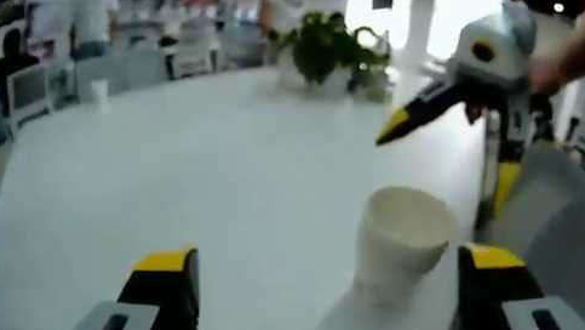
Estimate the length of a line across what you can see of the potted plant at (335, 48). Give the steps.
True size ≈ 25.1 cm
Edge pixels: (305, 81), (355, 29)
Size in pixels = √((355 − 305)² + (81 − 29)²) = 72 px
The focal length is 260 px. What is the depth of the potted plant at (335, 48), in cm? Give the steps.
Depth = focal length × true size / size in pixels = 260 × 25.1 / 72 = 90.6 cm
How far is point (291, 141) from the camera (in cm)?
54.6
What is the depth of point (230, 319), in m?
0.18
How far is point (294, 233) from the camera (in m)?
0.30
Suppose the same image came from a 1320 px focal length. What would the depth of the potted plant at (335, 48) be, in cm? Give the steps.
Depth = focal length × true size / size in pixels = 1320 × 25.1 / 72 = 460.2 cm
